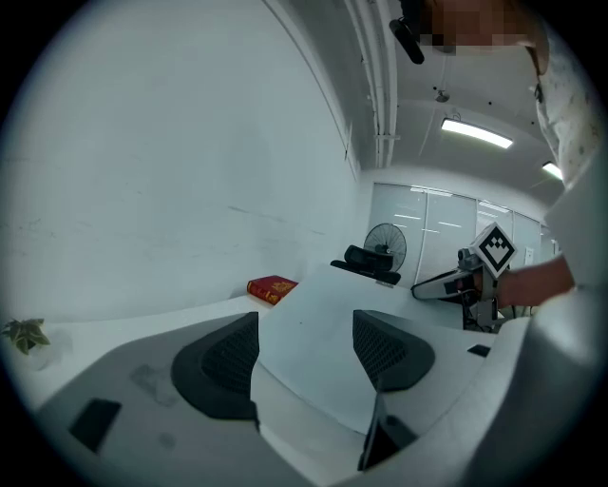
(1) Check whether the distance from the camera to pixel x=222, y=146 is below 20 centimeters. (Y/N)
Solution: N
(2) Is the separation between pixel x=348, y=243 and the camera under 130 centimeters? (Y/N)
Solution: N
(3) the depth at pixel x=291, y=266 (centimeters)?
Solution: about 87.5 centimeters
